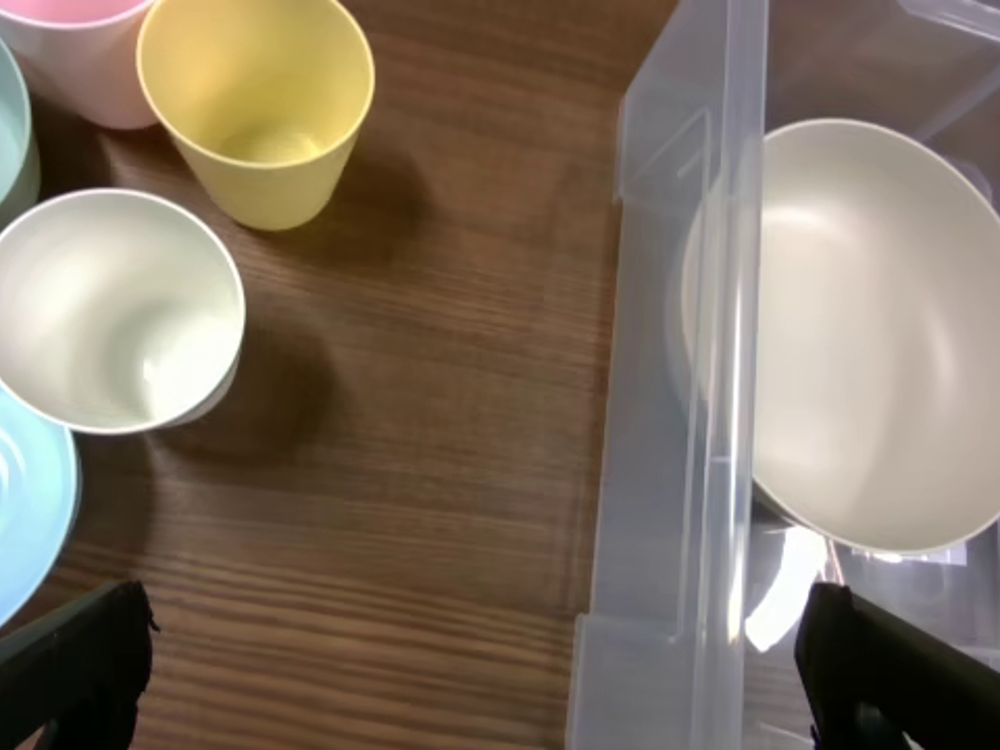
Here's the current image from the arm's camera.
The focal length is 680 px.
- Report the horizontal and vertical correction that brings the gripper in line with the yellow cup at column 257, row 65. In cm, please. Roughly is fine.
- Needs 9 cm left and 7 cm up to point at the yellow cup at column 257, row 65.
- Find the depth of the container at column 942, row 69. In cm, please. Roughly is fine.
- Close to 32 cm.
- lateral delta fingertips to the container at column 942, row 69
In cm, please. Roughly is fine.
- 22 cm right, more or less.
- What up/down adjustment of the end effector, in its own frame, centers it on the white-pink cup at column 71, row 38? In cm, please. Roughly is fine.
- 8 cm up in the wrist view.
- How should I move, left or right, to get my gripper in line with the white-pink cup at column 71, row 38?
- It's left for the white-pink cup at column 71, row 38.
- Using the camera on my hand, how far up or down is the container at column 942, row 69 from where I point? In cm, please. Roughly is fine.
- About 6 cm up.
